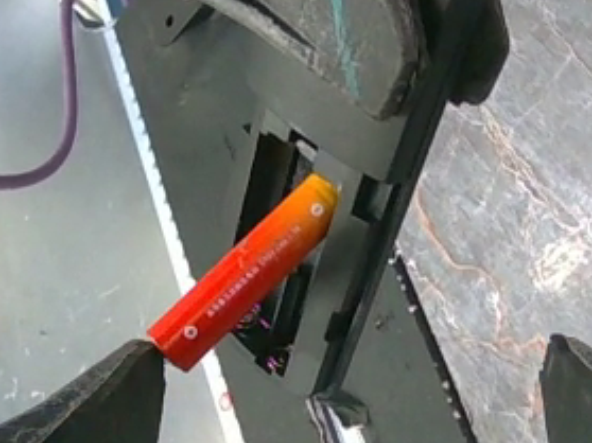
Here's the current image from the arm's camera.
point <319, 11> z-depth: 12cm
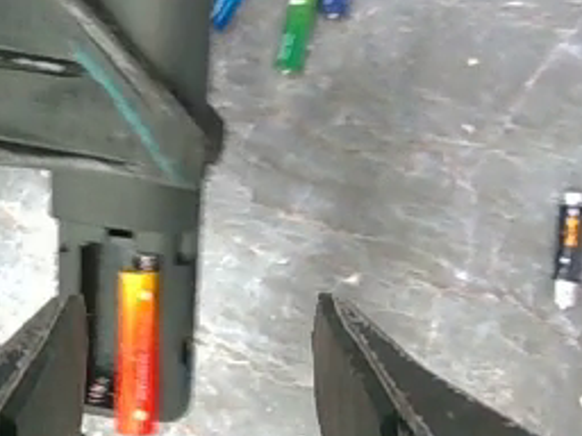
point <198, 112> z-depth: 21cm
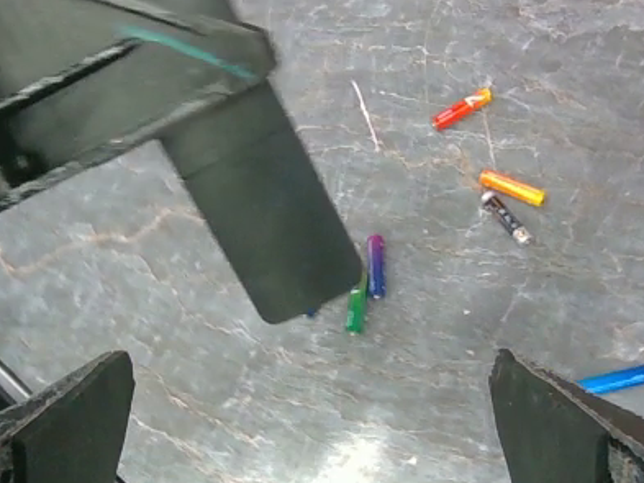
point <538, 171> z-depth: 42cm
